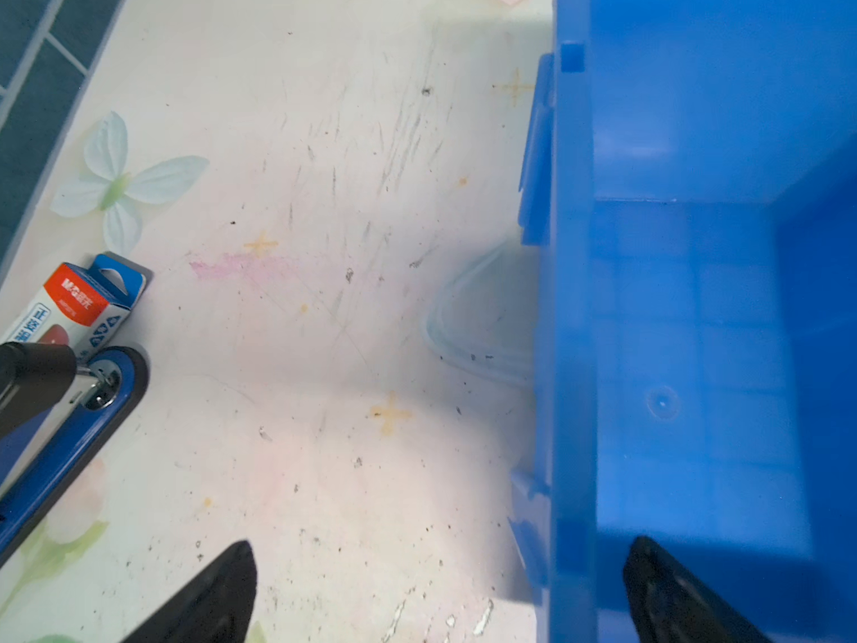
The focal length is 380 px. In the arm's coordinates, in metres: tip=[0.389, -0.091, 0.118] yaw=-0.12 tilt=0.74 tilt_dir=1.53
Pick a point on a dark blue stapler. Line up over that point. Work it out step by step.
Dark blue stapler: at (24, 453)
Where the gripper would land: (457, 490)
Offset right in the image ≈ -0.226 m
Offset up in the image ≈ 0.020 m
Image right, in the arm's axes = (cos(yaw), sin(yaw)) = (cos(-0.12), sin(-0.12)) = (0.993, -0.120)
Image up, in the arm's axes = (-sin(yaw), cos(yaw)) = (0.120, 0.993)
Move = offset right × image right + offset up × image up = -0.226 × (0.993, -0.120) + 0.020 × (0.120, 0.993) = (-0.222, 0.047) m
Target = tip + move = (0.389, -0.091) + (-0.222, 0.047) = (0.167, -0.044) m
Length of the move = √((-0.222)² + 0.047²) = 0.227 m
Lined up already (within 0.02 m)? 0.227 ≥ 0.02, so no
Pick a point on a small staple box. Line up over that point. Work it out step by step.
Small staple box: at (82, 307)
Where the gripper would land: (457, 490)
Offset right in the image ≈ -0.227 m
Offset up in the image ≈ 0.100 m
Image right, in the arm's axes = (cos(yaw), sin(yaw)) = (cos(-0.12), sin(-0.12)) = (0.993, -0.120)
Image up, in the arm's axes = (-sin(yaw), cos(yaw)) = (0.120, 0.993)
Move = offset right × image right + offset up × image up = -0.227 × (0.993, -0.120) + 0.100 × (0.120, 0.993) = (-0.213, 0.127) m
Target = tip + move = (0.389, -0.091) + (-0.213, 0.127) = (0.176, 0.036) m
Length of the move = √((-0.213)² + 0.127²) = 0.248 m
Lined up already (within 0.02 m)? 0.248 ≥ 0.02, so no
